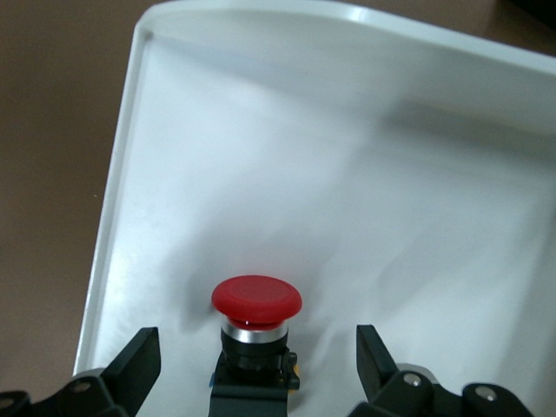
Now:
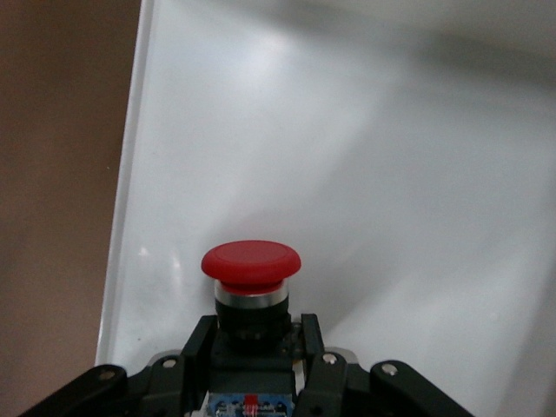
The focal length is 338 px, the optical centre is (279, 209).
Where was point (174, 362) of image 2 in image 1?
on the gripper
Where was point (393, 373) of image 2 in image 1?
on the gripper
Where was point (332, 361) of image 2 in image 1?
on the gripper
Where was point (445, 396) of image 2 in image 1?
on the gripper
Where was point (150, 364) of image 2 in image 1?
on the gripper
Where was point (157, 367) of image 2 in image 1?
on the gripper
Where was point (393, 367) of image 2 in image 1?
on the gripper
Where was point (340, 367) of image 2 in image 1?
on the gripper
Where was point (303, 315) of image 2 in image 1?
on the gripper
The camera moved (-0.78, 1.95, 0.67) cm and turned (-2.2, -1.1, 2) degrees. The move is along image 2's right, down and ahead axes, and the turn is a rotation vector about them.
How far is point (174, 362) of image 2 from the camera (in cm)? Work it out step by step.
Same point in image 1: it moves with the camera, so can't triangulate
Depth by eye ~ 11.6 cm
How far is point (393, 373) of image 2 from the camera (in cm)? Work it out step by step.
Same point in image 1: it moves with the camera, so can't triangulate
Depth by eye ~ 10.5 cm
